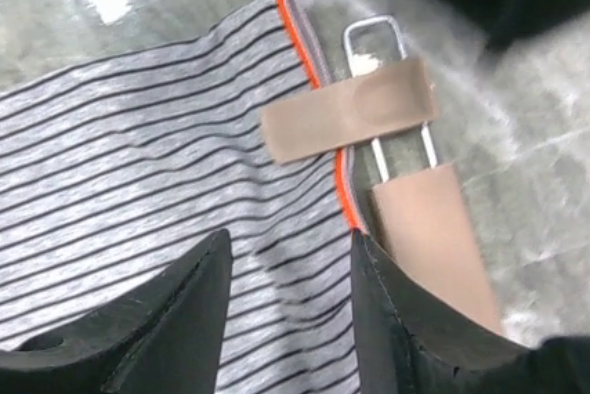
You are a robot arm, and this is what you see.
1. Sliding the metal-sprung clip seen at 387,21 away from the grey-and-white finely striped underwear seen at 22,212? Push it left or right, as the camera sees it?
right
2. For someone facing the lens head-on, which arm, left or right, could reach the metal-sprung clip seen at 387,21 without crossing their body?
left
3. Would pulling the grey-and-white finely striped underwear seen at 22,212 to the left bring it closer to the centre of the photo?
no
